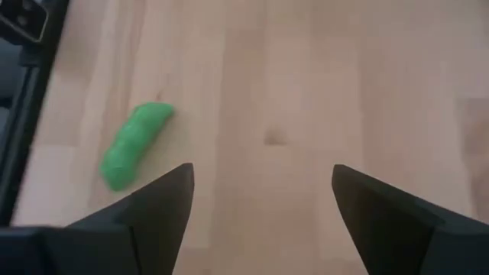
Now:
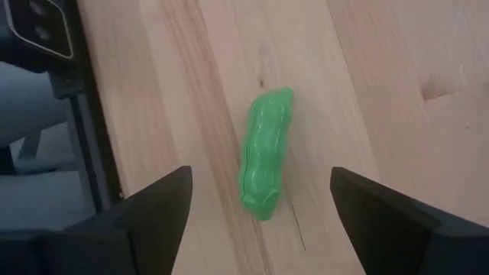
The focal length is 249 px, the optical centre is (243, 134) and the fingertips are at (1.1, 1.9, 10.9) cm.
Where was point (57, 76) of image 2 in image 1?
[27, 50]
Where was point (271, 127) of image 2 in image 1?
[138, 125]
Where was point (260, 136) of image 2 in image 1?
[129, 128]
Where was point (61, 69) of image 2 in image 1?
[31, 47]
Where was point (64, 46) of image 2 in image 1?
[36, 33]
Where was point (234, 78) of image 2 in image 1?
[142, 89]
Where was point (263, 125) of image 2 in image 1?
[134, 122]
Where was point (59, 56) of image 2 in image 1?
[29, 38]
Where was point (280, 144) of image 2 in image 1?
[141, 138]
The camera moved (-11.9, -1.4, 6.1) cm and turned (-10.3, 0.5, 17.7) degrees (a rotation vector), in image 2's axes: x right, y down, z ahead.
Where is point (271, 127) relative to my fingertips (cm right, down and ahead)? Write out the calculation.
Same point in image 1: (138, 125)
Lens distortion: small
Without the rotation = (138, 125) rotated by (10.3, -0.5, -17.7) degrees = (130, 114)
Parallax in x = 130 − 271 = -141 px
Pixels from centre = 130 − 243 = -113 px
Depth = (focal length × move right − pixels from centre × move ahead) / parallax = (249 × (-11.9) − (-113) × 6.1) / (-141) = (-2963.1 − (-689.3)) / (-141) = -2273.8 / (-141) = 16.1 cm
Right of the camera = (x − centre x) × depth / focal length = (271 − 243) × 16.1 / 249 = 1.8 cm
Down from the camera = (y − centre y) × depth / focal length = (127 − 134) × 16.1 / 249 = -0.5 cm
Offset = (right, down, depth) − fingertips = (1.8, -0.5, 16.1) − (1.1, 1.9, 10.9) = (0.7, -2.4, 5.2) cm
Is that point where the fingertips would close? no
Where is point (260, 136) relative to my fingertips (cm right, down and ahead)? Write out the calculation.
Same point in image 1: (129, 128)
Lens distortion: small
Without the rotation = (129, 128) rotated by (10.3, -0.5, -17.7) degrees = (122, 119)
Parallax in x = 122 − 260 = -138 px
Pixels from centre = 122 − 243 = -121 px
Depth = (focal length × move right − pixels from centre × move ahead) / parallax = (249 × (-11.9) − (-121) × 6.1) / (-138) = (-2963.1 − (-738.1)) / (-138) = -2225 / (-138) = 16.1 cm
Right of the camera = (x − centre x) × depth / focal length = (260 − 243) × 16.1 / 249 = 1.1 cm
Down from the camera = (y − centre y) × depth / focal length = (136 − 134) × 16.1 / 249 = 0.1 cm
Offset = (right, down, depth) − fingertips = (1.1, 0.1, 16.1) − (1.1, 1.9, 10.9) = (0.0, -1.8, 5.2) cm
Is that point where the fingertips would close? no
